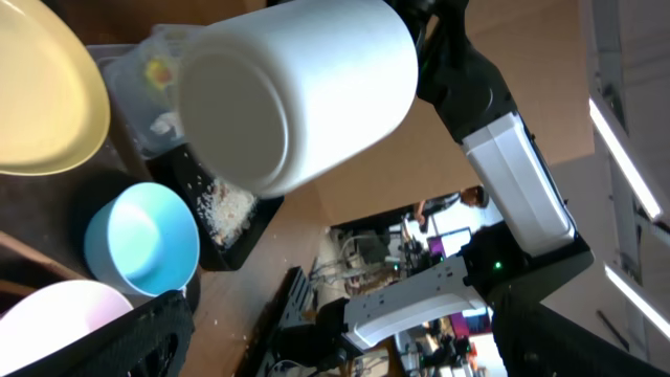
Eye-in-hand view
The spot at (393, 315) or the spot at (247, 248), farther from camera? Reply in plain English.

The spot at (247, 248) is the more distant one.

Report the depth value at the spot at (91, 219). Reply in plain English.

Looks like 336 mm.

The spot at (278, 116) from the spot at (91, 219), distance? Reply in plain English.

Around 330 mm, point to point.

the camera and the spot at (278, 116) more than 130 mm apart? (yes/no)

No

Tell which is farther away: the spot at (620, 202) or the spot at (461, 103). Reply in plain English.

The farther one is the spot at (620, 202).

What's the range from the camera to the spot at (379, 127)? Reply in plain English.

It's about 136 mm away.

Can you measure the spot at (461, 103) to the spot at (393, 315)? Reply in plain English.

About 300 mm apart.

